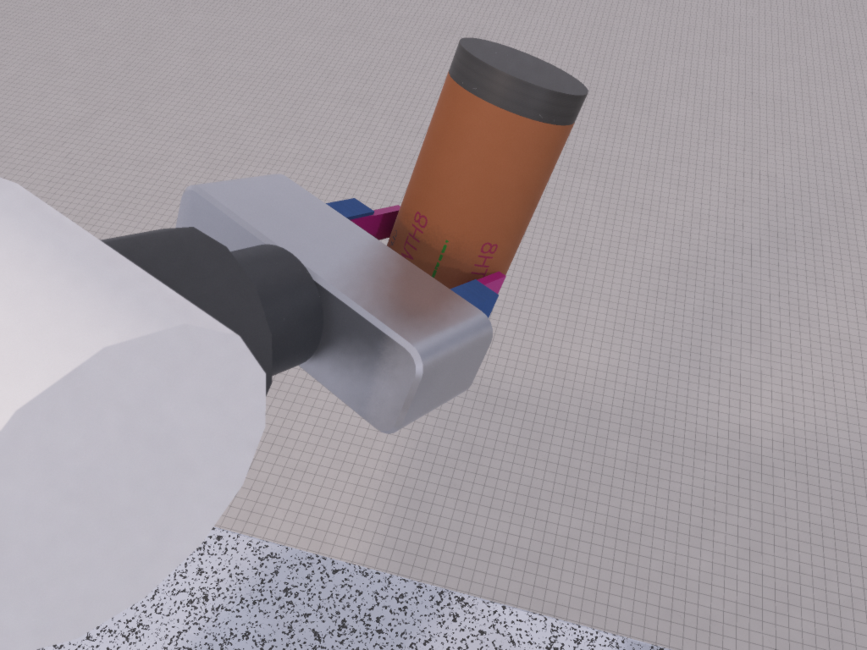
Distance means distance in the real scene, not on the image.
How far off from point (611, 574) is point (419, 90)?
1.786 m

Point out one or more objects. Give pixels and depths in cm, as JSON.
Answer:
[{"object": "bottle", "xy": [484, 161], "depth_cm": 36.6}]

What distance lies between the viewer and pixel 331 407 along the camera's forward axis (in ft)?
5.870

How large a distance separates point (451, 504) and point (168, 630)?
109.6 cm

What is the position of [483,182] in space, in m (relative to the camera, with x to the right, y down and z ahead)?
(0.024, -0.068, 0.371)

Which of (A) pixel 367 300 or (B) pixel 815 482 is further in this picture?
(B) pixel 815 482

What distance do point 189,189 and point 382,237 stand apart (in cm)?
11.8

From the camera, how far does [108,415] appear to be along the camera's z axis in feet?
0.641

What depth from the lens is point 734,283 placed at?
6.770 ft

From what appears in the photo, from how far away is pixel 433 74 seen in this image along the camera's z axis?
2757mm

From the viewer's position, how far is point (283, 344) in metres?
0.296

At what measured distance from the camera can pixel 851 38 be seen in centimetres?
294.4

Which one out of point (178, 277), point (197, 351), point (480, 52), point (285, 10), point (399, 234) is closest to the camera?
point (197, 351)

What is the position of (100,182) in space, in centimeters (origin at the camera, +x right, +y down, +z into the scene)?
(-99.7, -42.7, 234.1)

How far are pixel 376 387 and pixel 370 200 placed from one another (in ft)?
6.649

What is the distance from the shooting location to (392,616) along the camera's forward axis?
0.571 meters

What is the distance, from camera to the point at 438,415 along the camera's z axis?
177.5cm

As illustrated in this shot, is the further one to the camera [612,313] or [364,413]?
[612,313]
